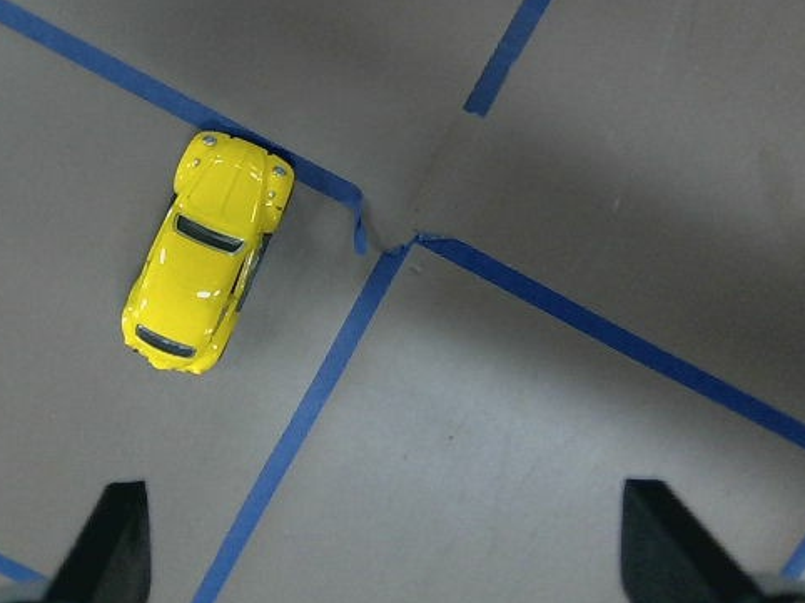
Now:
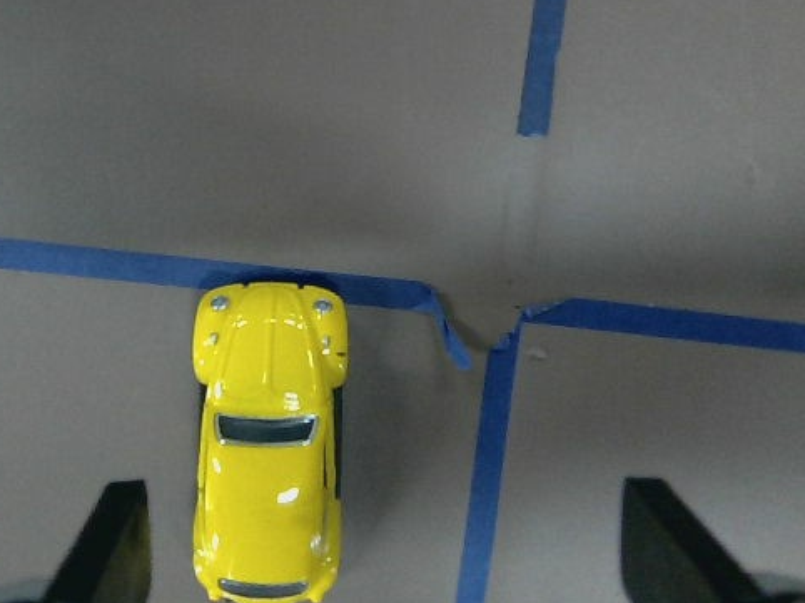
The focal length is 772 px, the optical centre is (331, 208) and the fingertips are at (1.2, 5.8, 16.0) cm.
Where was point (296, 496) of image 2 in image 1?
[209, 296]
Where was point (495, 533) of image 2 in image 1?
[337, 381]
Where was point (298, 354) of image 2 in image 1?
[248, 197]
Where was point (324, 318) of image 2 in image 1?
[277, 179]
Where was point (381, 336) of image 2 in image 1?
[312, 210]
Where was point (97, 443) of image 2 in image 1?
[84, 208]
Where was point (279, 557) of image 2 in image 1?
[182, 327]
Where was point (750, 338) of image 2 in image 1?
[566, 314]
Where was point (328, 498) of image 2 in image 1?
[230, 303]
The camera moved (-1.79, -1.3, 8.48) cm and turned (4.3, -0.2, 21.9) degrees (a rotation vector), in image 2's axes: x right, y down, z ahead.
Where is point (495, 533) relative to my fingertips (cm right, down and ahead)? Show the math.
Match in image 1: (337, 381)
Lens distortion: small
Without the rotation = (337, 381) rotated by (-4.3, 0.2, -21.9) degrees = (416, 426)
Disparity in y = 426 − 533 = -107 px
Pixels from centre = 426 − 208 = 218 px
Depth = (focal length × move down − pixels from centre × move ahead) / disparity = (772 × (-1.3) − 218 × 8.48) / (-107) = (-1003.6 − 1848.64) / (-107) = -2852.24 / (-107) = 26.7 cm
Right of the camera = (x − centre x) × depth / focal length = (495 − 331) × 26.7 / 772 = 5.7 cm
Down from the camera = (y − centre y) × depth / focal length = (533 − 208) × 26.7 / 772 = 11.2 cm
From the fingertips = (right, down, depth) − fingertips = (5.7, 11.2, 26.7) − (1.2, 5.8, 16.0) = (4.5, 5.4, 10.7) cm
Is that point where the fingertips would close? no
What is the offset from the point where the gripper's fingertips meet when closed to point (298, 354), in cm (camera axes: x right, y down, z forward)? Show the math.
Match in image 1: (248, 197)
Lens distortion: small
Without the rotation = (248, 197) rotated by (-4.3, 0.2, -21.9) degrees = (263, 285)
Disparity in y = 285 − 354 = -69 px
Pixels from centre = 285 − 208 = 77 px
Depth = (focal length × move down − pixels from centre × move ahead) / disparity = (772 × (-1.3) − 77 × 8.48) / (-69) = (-1003.6 − 652.96) / (-69) = -1656.56 / (-69) = 24.0 cm
Right of the camera = (x − centre x) × depth / focal length = (298 − 331) × 24.0 / 772 = -1.0 cm
Down from the camera = (y − centre y) × depth / focal length = (354 − 208) × 24.0 / 772 = 4.5 cm
From the fingertips = (right, down, depth) − fingertips = (-1.0, 4.5, 24.0) − (1.2, 5.8, 16.0) = (-2.2, -1.3, 8.0) cm
Is that point where the fingertips would close? no
